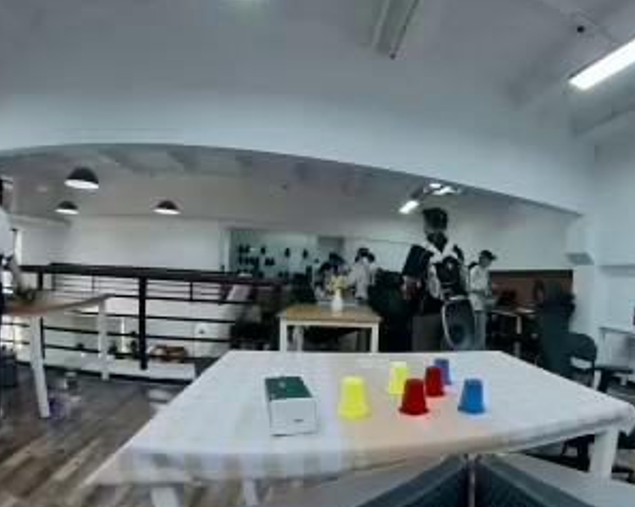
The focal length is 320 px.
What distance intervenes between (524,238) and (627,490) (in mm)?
4757

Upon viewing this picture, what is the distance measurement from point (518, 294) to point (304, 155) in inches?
114.90

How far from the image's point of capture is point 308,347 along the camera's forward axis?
3445 mm

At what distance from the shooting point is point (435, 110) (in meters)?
2.810

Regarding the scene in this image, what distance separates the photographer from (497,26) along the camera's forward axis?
83.34 inches

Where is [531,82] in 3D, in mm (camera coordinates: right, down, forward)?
(1893, -1797, 2552)

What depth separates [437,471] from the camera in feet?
0.258

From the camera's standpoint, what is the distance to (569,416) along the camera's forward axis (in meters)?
0.507

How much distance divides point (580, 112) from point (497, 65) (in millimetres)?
1230

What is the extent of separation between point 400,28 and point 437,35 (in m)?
0.411

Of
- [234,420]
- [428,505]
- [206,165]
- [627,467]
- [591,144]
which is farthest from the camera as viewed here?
[206,165]

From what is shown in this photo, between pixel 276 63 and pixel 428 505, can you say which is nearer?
pixel 428 505

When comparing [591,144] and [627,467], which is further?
[591,144]

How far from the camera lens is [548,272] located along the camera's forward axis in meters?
3.253

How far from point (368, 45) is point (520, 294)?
10.568 ft

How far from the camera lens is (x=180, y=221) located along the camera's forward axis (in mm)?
5451

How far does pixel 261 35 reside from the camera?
9.293ft

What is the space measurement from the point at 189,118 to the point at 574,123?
3842mm

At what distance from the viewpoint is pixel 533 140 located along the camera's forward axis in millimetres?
2752

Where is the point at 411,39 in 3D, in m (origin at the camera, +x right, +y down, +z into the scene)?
(0.650, -1.883, 2.557)

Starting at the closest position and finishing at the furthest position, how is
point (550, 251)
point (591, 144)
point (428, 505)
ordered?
point (428, 505) < point (591, 144) < point (550, 251)

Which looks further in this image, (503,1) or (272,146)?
(272,146)

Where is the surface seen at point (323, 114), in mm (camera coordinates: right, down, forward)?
(1, -1191, 2847)
